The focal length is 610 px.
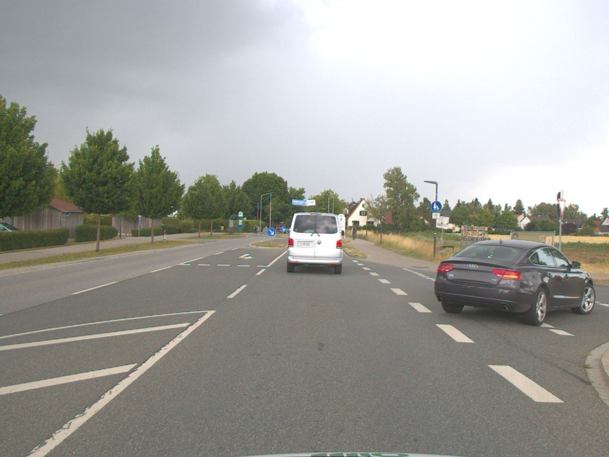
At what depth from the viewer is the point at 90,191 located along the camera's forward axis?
37.0 metres

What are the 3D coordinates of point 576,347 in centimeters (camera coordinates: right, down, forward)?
(373, 156, 829)

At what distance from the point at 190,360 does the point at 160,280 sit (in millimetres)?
9983

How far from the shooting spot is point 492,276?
9926 mm

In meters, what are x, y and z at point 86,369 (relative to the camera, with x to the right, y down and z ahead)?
(-2.28, 1.40, 6.54)

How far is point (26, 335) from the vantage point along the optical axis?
854 cm

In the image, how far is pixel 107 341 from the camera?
26.5 ft

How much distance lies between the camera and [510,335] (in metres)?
9.12

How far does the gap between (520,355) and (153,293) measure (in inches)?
338

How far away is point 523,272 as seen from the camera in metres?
9.98

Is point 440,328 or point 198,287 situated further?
point 198,287

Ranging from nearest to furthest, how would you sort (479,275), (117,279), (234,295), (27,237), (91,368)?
(91,368) < (479,275) < (234,295) < (117,279) < (27,237)

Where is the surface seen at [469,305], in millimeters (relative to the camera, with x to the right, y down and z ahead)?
(2777, 1233, 10244)

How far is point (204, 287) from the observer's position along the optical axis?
15.0 m

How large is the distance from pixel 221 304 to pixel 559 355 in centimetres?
641

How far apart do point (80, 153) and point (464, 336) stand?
32.7 m

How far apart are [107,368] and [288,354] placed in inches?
80.6

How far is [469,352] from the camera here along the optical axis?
762 cm

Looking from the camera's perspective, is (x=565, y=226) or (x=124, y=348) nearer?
(x=124, y=348)

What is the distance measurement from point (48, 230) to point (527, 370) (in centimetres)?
4324

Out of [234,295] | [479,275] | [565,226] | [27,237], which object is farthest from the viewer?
[27,237]

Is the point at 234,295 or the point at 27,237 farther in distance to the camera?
the point at 27,237

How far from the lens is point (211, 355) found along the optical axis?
23.8 ft
